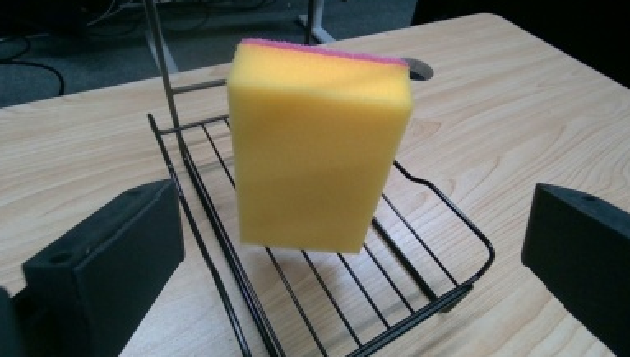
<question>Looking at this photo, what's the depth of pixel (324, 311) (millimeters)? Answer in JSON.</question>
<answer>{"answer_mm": 222}</answer>
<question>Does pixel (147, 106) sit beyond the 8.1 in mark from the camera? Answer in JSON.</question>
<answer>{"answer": true}</answer>
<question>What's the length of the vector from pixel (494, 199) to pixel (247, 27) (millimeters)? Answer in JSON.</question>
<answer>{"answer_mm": 1677}</answer>
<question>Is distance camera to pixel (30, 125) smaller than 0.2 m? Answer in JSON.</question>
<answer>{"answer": false}</answer>
